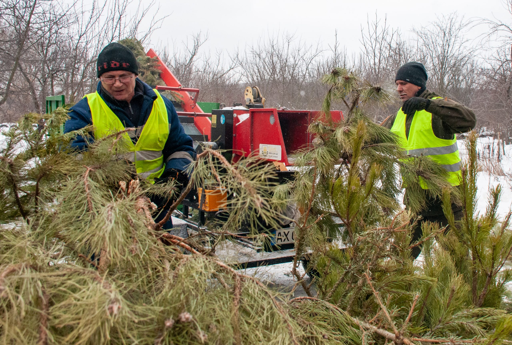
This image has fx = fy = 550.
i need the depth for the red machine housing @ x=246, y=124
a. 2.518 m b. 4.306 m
b
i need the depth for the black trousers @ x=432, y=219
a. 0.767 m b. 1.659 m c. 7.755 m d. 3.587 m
d
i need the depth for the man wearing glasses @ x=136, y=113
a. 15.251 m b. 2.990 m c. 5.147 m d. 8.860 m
b
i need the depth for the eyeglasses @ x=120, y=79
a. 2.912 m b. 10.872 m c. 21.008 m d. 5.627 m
a
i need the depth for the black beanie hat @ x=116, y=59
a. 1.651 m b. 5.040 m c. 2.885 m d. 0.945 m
c
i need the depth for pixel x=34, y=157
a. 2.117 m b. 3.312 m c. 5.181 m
a
